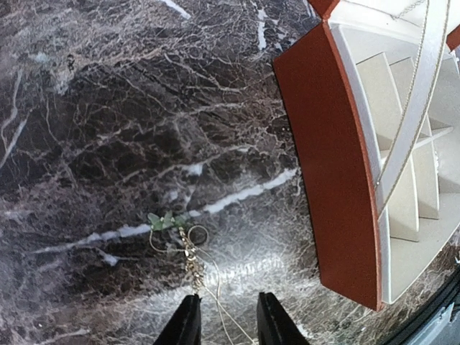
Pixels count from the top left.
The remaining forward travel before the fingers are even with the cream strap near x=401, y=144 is 2.5cm.
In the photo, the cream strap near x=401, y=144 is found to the right of the gripper.
